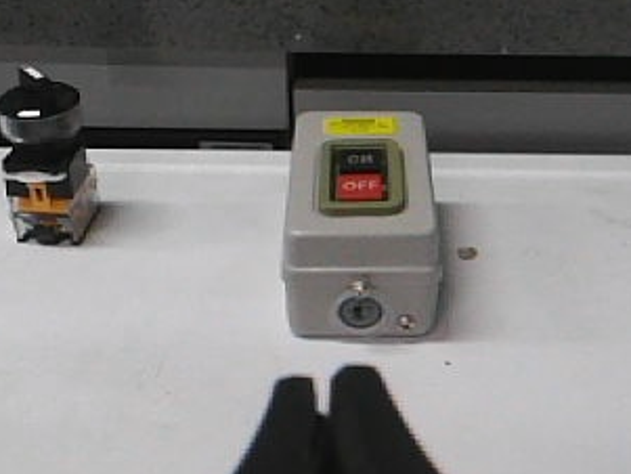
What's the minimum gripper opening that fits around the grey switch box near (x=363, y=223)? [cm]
5.7 cm

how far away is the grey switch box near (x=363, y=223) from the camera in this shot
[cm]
37.6 cm

